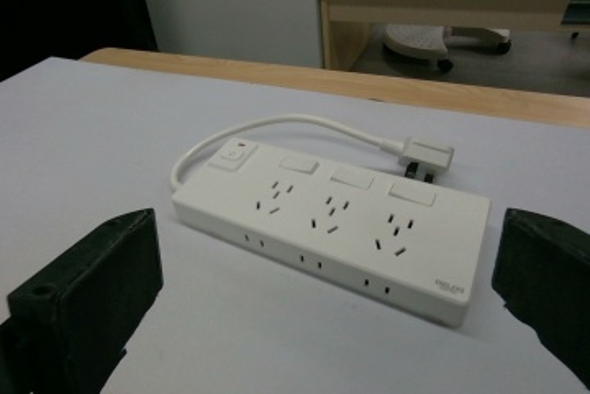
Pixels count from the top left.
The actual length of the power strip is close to 21.0cm.
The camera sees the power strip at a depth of 22.5cm.
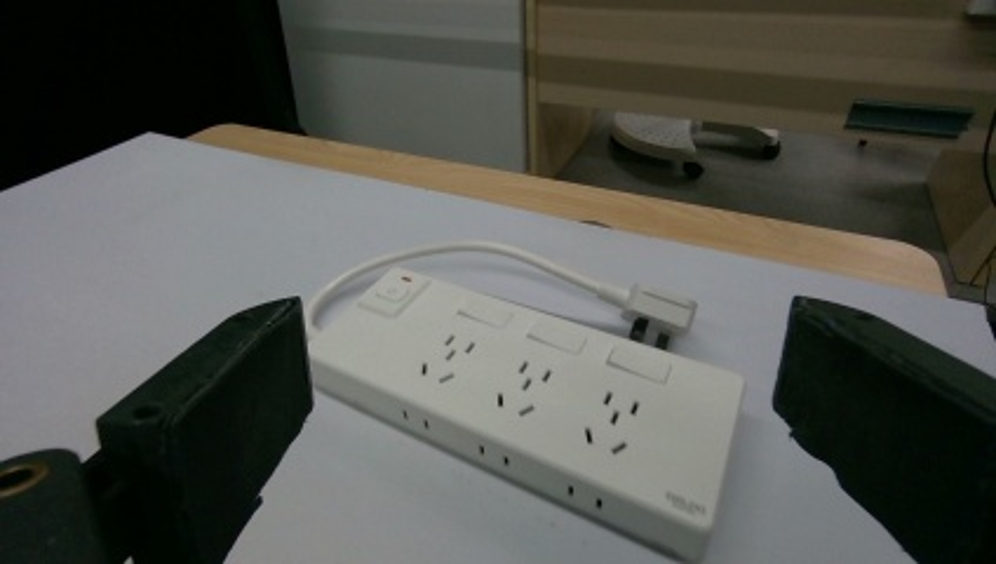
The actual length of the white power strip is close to 21.0cm.
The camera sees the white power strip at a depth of 23.4cm.
